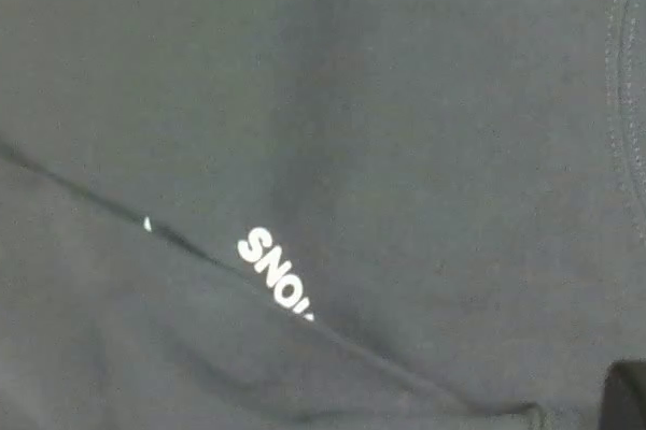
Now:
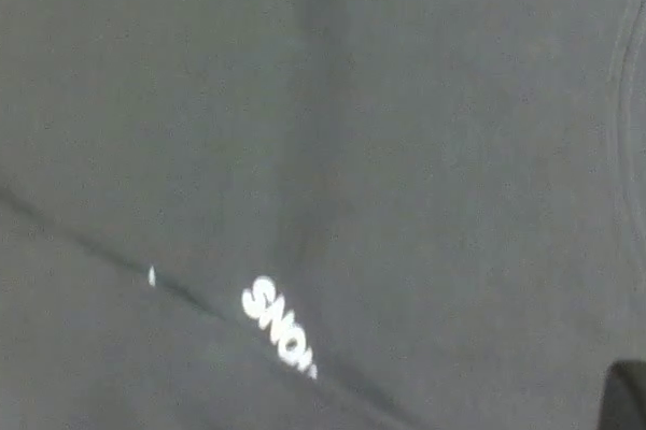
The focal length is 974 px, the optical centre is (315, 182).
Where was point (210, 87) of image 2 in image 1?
[205, 34]
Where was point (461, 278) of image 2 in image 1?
[459, 227]
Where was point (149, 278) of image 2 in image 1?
[144, 226]
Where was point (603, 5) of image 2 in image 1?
out of view
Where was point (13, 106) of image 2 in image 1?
[5, 54]
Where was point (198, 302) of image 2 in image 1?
[194, 249]
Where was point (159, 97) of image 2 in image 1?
[153, 44]
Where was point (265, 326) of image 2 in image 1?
[261, 271]
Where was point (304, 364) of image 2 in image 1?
[300, 309]
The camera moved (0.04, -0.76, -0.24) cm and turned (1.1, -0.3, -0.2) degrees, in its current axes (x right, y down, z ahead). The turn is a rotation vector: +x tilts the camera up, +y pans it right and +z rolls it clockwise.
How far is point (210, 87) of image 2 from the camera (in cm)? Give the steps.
Match in image 1: (205, 34)
Lens distortion: small
Without the rotation = (205, 34) rotated by (-1.1, 0.3, 0.2) degrees = (211, 53)
Parallax in y = 53 - 87 = -34 px
Pixels from centre = 53 - 182 = -129 px
Depth = (focal length * move down - pixels from centre * move ahead) / parallax = (974 * (-0.76) - (-129) * (-0.24)) / (-34) = (-740.24 - 30.96) / (-34) = -771.2 / (-34) = 22.7 cm
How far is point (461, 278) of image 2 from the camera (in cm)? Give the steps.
Match in image 1: (459, 227)
Lens distortion: small
Without the rotation = (459, 227) rotated by (-1.1, 0.3, 0.2) degrees = (464, 246)
Parallax in y = 246 - 278 = -32 px
Pixels from centre = 246 - 182 = 64 px
Depth = (focal length * move down - pixels from centre * move ahead) / parallax = (974 * (-0.76) - 64 * (-0.24)) / (-32) = (-740.24 - (-15.36)) / (-32) = -724.88 / (-32) = 22.7 cm
